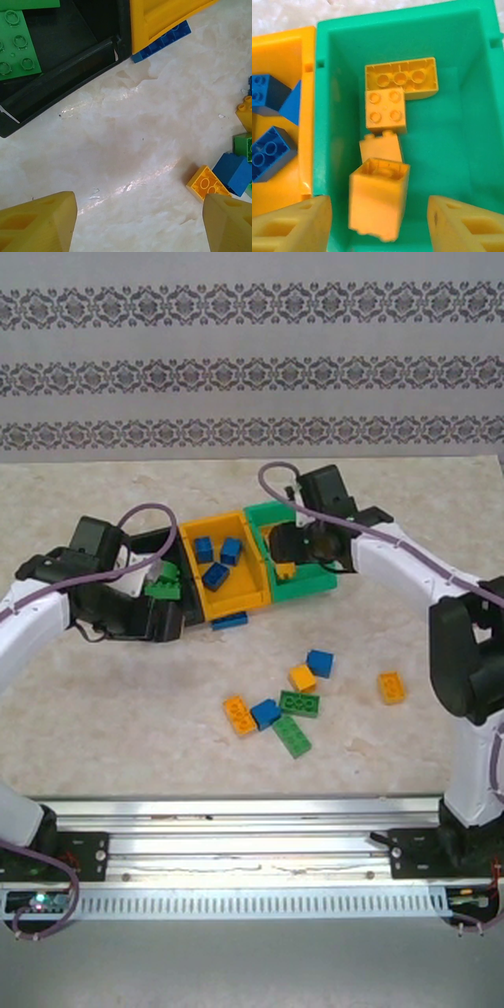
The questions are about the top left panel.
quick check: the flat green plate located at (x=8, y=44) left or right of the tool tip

Left.

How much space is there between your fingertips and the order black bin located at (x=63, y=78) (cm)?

10.5 centimetres.

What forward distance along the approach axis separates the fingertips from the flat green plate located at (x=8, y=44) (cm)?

9.0 centimetres.

